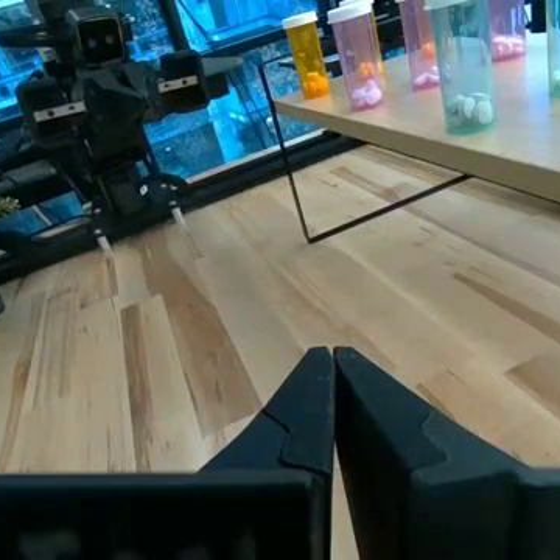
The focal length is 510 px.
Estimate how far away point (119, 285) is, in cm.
56.1
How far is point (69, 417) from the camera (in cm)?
37.7
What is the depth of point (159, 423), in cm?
34.5
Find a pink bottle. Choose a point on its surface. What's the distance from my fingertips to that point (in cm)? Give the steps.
Where the fingertips would meet: pixel (339, 366), depth ≈ 10.9 cm
Pink bottle: pixel (350, 24), depth ≈ 30.6 cm
Ahead = object depth − fingertip depth = 30.6 − 10.9 = 19.7 cm
Right of the fingertips ≈ 2.6 cm
Down from the fingertips ≈ -17.5 cm
Straight-line distance = √(ahead² + right² + down²) = √(19.7² + 2.6² + (-17.5)²) = 26.5 cm
